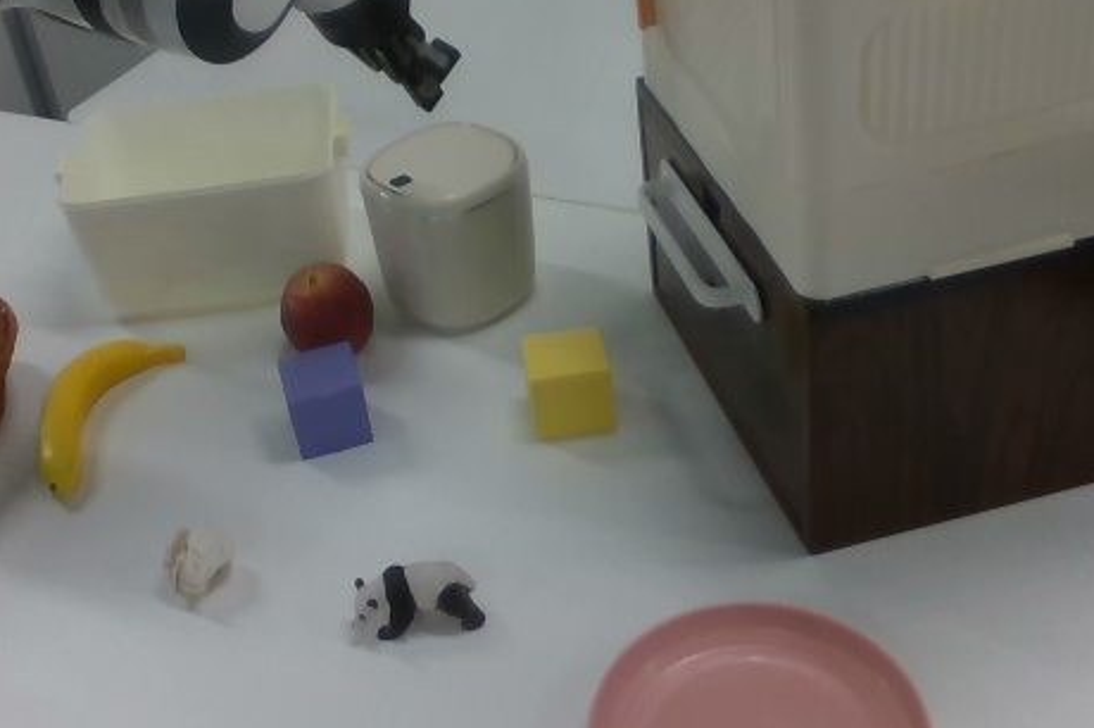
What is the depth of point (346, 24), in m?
0.996
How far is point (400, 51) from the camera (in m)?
1.041
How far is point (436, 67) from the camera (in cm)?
103.8
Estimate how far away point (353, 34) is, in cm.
100.5
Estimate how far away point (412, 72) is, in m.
1.099
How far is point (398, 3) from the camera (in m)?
1.008
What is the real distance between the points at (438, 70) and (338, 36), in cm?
7.7
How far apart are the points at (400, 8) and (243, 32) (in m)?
0.179
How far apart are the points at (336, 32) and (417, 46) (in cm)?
6.3
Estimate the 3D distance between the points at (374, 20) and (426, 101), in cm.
14.1
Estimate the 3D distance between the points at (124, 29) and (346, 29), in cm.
17.4
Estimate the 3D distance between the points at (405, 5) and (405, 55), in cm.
4.2
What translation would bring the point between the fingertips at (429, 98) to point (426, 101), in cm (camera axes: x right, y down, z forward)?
-0.1, 0.4, -1.4
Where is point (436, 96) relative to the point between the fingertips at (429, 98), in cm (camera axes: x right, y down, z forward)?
0.6, 0.0, -1.5
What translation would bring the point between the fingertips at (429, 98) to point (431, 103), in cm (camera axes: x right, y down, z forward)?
0.3, 0.6, -1.7
